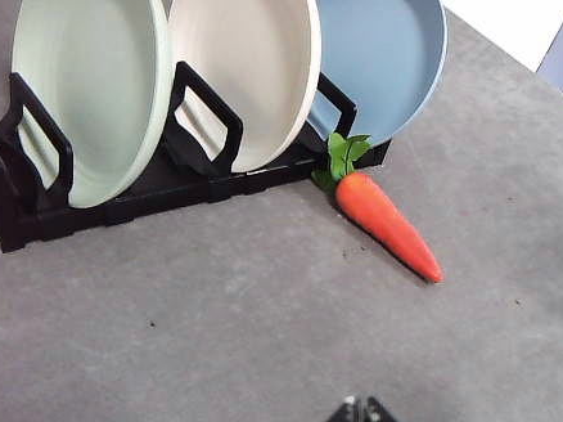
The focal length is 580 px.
From the viewpoint of this photo, the rack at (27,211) is 43 centimetres away.
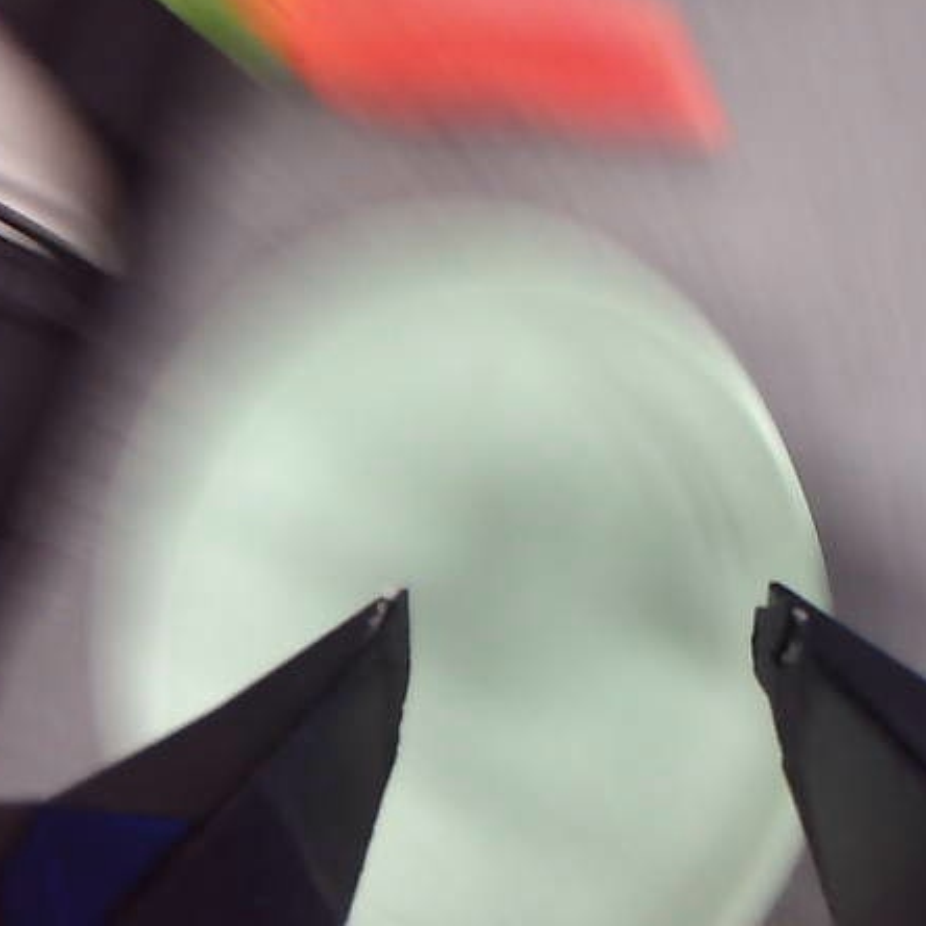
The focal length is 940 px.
From the viewpoint of this photo, the green plate at (461,405) is 29 centimetres away.
